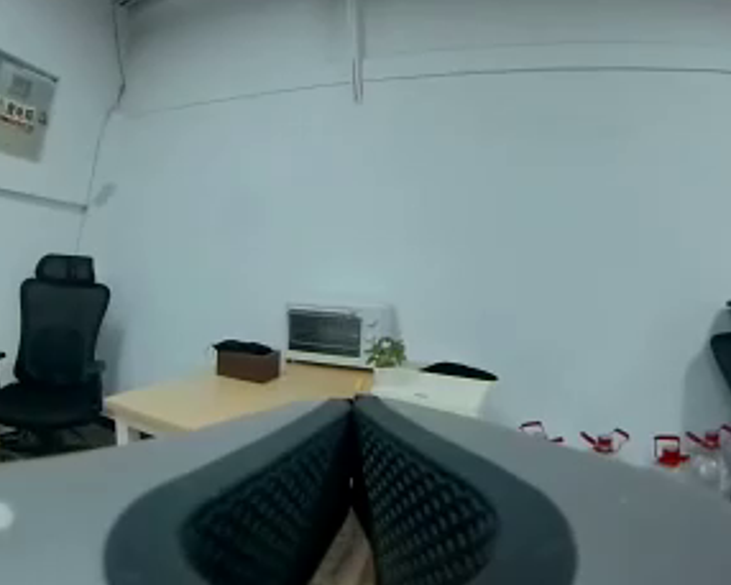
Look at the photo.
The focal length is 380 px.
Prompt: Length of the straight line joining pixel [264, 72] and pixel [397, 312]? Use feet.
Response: 4.9 ft

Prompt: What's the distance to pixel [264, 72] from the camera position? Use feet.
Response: 6.1 ft

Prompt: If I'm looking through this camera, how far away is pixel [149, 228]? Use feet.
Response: 7.0 ft

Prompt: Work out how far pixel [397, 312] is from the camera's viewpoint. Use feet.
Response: 5.8 ft

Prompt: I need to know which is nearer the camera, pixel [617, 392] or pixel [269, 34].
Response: pixel [617, 392]

